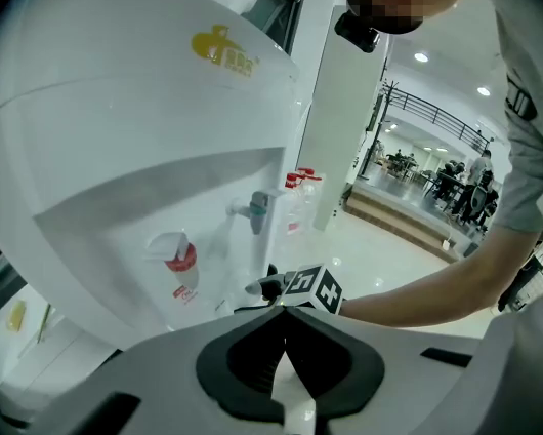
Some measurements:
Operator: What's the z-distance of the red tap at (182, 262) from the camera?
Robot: 12 cm
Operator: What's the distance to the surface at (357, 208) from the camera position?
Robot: 175 cm
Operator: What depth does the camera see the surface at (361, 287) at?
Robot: 96 cm
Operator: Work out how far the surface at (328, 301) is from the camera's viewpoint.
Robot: 18 cm
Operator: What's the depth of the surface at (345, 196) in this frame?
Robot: 207 cm
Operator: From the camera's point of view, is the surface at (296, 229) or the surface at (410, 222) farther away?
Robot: the surface at (410, 222)
